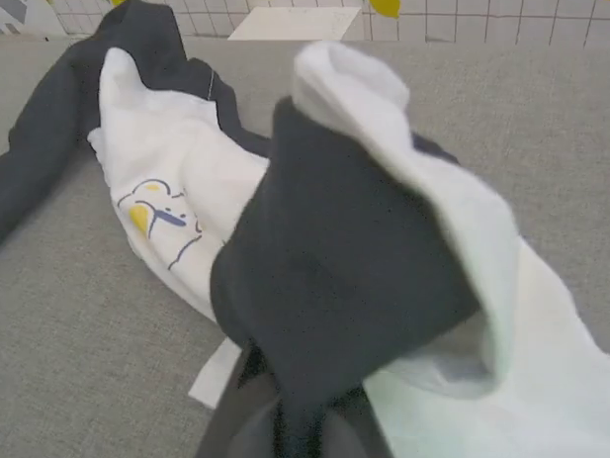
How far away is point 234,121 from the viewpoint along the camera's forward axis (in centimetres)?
32.4

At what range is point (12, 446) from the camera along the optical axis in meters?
0.215

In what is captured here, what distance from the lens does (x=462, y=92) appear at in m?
0.325

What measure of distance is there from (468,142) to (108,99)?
0.700ft

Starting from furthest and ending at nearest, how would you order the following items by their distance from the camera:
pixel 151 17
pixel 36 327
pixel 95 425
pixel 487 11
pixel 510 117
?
pixel 487 11, pixel 151 17, pixel 510 117, pixel 36 327, pixel 95 425

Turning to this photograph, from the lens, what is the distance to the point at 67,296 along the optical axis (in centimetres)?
26.6

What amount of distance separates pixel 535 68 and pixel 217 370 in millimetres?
278

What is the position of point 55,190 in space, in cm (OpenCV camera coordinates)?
(-17.5, -2.7, 33.3)

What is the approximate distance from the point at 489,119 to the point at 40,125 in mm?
297

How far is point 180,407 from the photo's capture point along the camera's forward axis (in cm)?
21.0

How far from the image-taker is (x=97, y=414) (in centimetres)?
21.6

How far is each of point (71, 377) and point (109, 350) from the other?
22 millimetres

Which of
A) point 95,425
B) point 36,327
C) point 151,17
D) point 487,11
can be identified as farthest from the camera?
point 487,11

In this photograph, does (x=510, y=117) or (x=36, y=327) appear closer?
(x=36, y=327)

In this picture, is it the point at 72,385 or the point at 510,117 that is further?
the point at 510,117

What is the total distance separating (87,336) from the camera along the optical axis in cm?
24.5

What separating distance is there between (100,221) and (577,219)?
266mm

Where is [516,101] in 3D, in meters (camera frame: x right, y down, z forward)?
(0.128, -0.077, 0.310)

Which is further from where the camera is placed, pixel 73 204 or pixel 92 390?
pixel 73 204

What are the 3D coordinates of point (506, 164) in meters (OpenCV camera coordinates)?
(0.108, -0.034, 0.271)

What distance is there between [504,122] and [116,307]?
24.6cm

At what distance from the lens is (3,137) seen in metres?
0.398

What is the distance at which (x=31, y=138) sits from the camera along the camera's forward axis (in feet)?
1.096
